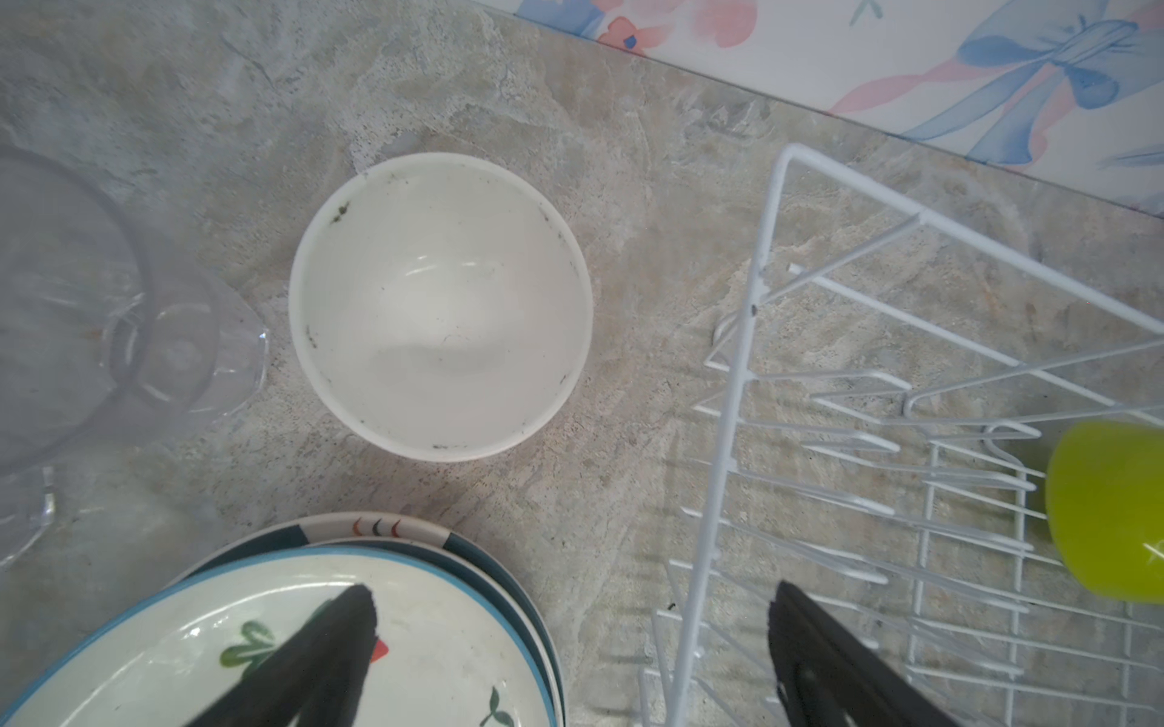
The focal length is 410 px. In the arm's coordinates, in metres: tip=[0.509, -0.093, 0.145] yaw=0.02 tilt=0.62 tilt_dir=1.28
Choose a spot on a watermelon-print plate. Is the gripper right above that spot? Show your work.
Watermelon-print plate: at (454, 667)
Going straight down, the gripper lands at: (517, 506)
Gap right in the picture: about -0.029 m
Gap up in the picture: about -0.059 m
Picture right, in the arm's axes = (cos(yaw), sin(yaw)) = (cos(0.02), sin(0.02)) = (1.000, 0.020)
Picture up, in the arm's axes = (-sin(yaw), cos(yaw)) = (-0.020, 1.000)
Move = gap right * picture right + gap up * picture up = -0.029 * (1.000, 0.020) + (-0.059) * (-0.020, 1.000) = (-0.028, -0.060) m
Target = tip + move = (0.509, -0.093) + (-0.028, -0.060) = (0.481, -0.153) m
Length of the move = sqrt((-0.028)^2 + (-0.060)^2) = 0.066 m
Lined up (within 0.02 m)? 0.066 >= 0.02, so no
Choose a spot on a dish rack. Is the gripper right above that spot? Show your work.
Dish rack: at (976, 614)
Going straight down, the gripper lands at: (517, 506)
Gap right in the picture: about 0.320 m
Gap up in the picture: about -0.084 m
Picture right, in the arm's axes = (cos(yaw), sin(yaw)) = (cos(0.02), sin(0.02)) = (1.000, 0.020)
Picture up, in the arm's axes = (-sin(yaw), cos(yaw)) = (-0.020, 1.000)
Move = gap right * picture right + gap up * picture up = 0.320 * (1.000, 0.020) + (-0.084) * (-0.020, 1.000) = (0.322, -0.078) m
Target = tip + move = (0.509, -0.093) + (0.322, -0.078) = (0.831, -0.171) m
Length of the move = sqrt(0.322^2 + (-0.078)^2) = 0.331 m
Lined up (within 0.02 m)? 0.331 >= 0.02, so no
